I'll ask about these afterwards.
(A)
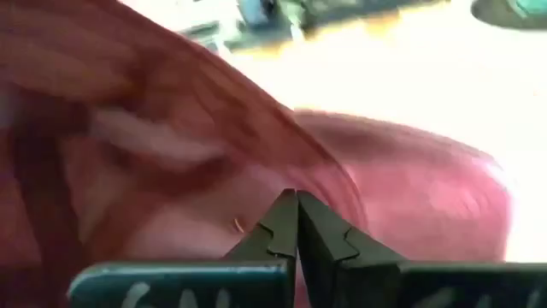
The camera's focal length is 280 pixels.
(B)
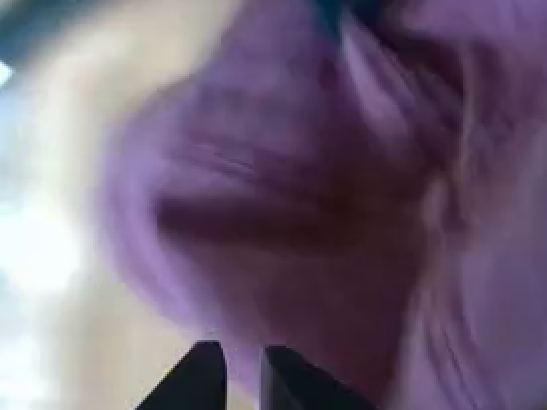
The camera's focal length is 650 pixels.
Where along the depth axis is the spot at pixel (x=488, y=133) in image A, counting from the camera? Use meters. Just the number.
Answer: 0.208
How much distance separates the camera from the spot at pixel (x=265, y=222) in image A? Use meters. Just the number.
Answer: 0.076
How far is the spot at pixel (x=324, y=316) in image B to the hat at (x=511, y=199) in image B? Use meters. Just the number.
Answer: 0.072
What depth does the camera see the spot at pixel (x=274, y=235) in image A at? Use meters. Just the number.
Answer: 0.068
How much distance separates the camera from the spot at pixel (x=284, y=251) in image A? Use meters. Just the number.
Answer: 0.061
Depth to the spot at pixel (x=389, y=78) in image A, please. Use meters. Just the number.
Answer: 0.276
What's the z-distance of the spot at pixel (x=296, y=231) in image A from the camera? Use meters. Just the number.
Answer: 0.072
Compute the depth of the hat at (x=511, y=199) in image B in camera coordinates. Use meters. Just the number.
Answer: 0.198
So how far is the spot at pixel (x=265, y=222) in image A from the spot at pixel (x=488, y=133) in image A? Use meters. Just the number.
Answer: 0.214
